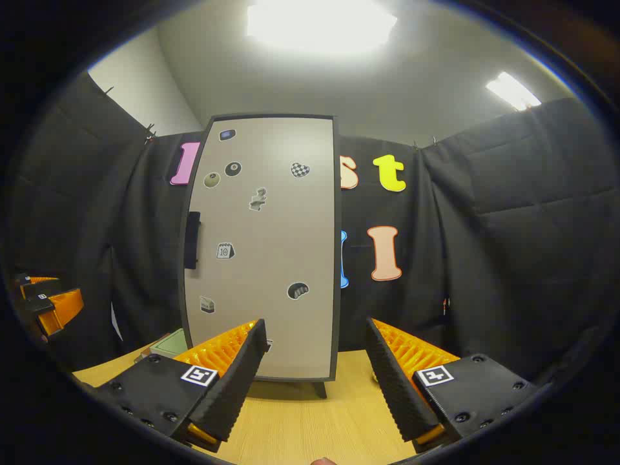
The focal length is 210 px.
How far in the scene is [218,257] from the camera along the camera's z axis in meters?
0.427

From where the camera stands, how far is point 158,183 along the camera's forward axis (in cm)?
90.6

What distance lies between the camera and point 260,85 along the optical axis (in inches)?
67.98

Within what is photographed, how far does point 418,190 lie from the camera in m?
1.034

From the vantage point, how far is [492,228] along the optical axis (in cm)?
60.3

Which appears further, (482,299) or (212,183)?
(482,299)

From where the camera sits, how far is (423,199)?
989 mm

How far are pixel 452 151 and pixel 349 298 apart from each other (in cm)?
105.8

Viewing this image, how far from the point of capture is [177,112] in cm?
172.5

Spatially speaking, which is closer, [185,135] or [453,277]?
[453,277]

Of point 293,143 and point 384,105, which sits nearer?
point 293,143

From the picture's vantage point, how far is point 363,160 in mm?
1083

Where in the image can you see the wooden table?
(289, 426)

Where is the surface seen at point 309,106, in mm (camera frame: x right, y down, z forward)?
(-16, -1747, 2106)

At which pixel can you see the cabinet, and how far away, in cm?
[263,245], 43.8 cm

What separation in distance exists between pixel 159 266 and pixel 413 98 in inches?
116.10

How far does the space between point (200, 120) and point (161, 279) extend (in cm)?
247.2

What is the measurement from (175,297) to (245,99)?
2435 millimetres

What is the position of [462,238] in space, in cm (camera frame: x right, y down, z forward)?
(67.7, 2.6, 73.9)
